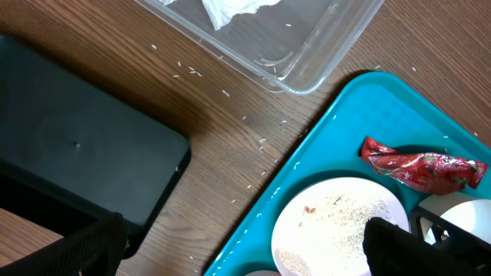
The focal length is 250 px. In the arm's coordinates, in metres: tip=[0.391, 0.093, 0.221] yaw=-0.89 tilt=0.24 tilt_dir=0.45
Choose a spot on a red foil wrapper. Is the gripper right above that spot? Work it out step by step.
Red foil wrapper: at (437, 173)
Going straight down, the gripper lands at: (236, 125)
Offset right in the picture ≈ 0.244 m
Offset up in the picture ≈ -0.053 m
Picture right, in the arm's axes = (cos(yaw), sin(yaw)) = (cos(-0.89), sin(-0.89)) = (0.629, -0.777)
Picture up, in the arm's axes = (-sin(yaw), cos(yaw)) = (0.777, 0.629)
Move = offset right × picture right + offset up × picture up = 0.244 × (0.629, -0.777) + (-0.053) × (0.777, 0.629) = (0.112, -0.223) m
Goal = tip + move = (0.391, 0.093) + (0.112, -0.223) = (0.503, -0.130) m
Distance to move = √(0.112² + (-0.223)²) = 0.250 m
Lined up (within 0.02 m)? 0.250 ≥ 0.02, so no
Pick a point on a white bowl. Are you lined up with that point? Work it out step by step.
White bowl: at (345, 185)
Going straight down, the gripper lands at: (236, 125)
Offset right in the picture ≈ 0.142 m
Offset up in the picture ≈ -0.076 m
Picture right, in the arm's axes = (cos(yaw), sin(yaw)) = (cos(-0.89), sin(-0.89)) = (0.629, -0.777)
Picture up, in the arm's axes = (-sin(yaw), cos(yaw)) = (0.777, 0.629)
Move = offset right × picture right + offset up × picture up = 0.142 × (0.629, -0.777) + (-0.076) × (0.777, 0.629) = (0.030, -0.158) m
Goal = tip + move = (0.391, 0.093) + (0.030, -0.158) = (0.421, -0.065) m
Distance to move = √(0.030² + (-0.158)²) = 0.161 m
Lined up (within 0.02 m)? 0.161 ≥ 0.02, so no
